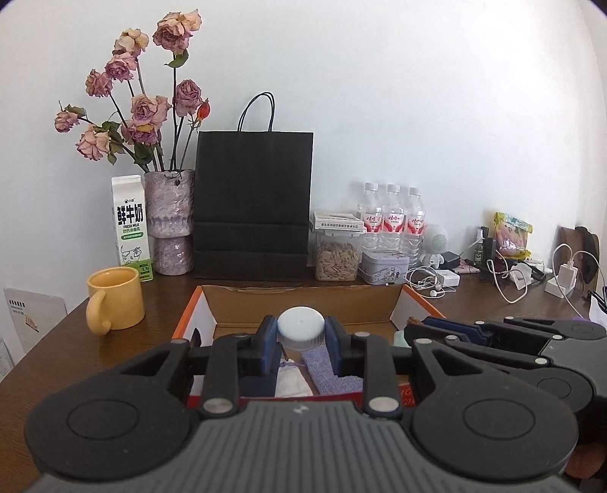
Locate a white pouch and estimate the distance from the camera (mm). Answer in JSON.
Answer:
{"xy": [292, 381], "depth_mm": 304}

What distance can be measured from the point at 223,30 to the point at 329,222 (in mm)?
586

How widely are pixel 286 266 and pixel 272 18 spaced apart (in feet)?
2.148

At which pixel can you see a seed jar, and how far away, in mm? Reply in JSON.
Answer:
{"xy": [338, 254], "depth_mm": 628}

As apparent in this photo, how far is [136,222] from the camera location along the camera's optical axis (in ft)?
1.735

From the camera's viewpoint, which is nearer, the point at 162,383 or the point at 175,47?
the point at 162,383

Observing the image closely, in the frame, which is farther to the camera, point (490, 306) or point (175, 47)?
point (490, 306)

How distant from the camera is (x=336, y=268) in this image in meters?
0.635

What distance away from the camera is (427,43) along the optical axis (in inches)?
23.69

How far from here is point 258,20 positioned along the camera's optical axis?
1.819ft

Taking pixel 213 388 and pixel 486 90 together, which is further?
pixel 486 90

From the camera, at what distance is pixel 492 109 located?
671 millimetres

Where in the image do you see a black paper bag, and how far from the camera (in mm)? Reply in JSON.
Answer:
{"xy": [253, 201], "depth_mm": 590}

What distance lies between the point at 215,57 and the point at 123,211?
0.447 m

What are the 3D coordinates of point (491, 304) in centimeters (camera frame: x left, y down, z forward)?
(-43.4, 11.8, 53.6)

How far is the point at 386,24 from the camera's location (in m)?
0.580

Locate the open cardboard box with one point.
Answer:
(304, 300)

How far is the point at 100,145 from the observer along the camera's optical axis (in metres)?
0.424

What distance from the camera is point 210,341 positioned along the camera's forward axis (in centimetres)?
37.3

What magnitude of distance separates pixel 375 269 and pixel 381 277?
2.5 centimetres

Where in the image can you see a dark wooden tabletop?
(49,341)

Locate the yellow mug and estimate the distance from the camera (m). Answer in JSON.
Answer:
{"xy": [116, 298], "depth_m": 0.362}

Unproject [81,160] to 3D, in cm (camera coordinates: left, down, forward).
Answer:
(63.5, -26.7, 60.3)
